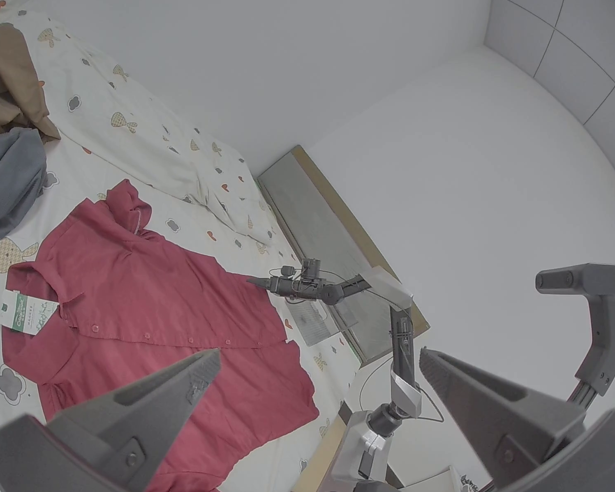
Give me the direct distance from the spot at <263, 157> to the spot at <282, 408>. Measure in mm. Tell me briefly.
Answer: A string stretched from the spot at <263, 157> to the spot at <282, 408> would measure 1465 mm.
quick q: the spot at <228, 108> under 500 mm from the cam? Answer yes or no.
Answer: no
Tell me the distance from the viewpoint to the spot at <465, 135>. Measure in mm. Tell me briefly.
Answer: In this image, the depth of the spot at <465, 135> is roughly 1166 mm.
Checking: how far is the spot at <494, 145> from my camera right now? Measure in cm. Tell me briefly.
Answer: Relative to the camera, the spot at <494, 145> sits at a depth of 107.4 cm.
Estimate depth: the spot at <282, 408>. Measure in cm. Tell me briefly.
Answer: From the viewpoint of this photo, the spot at <282, 408> is 43.0 cm away.
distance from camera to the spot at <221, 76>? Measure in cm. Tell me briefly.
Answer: From where the picture was taken, the spot at <221, 76> is about 80.8 cm away.
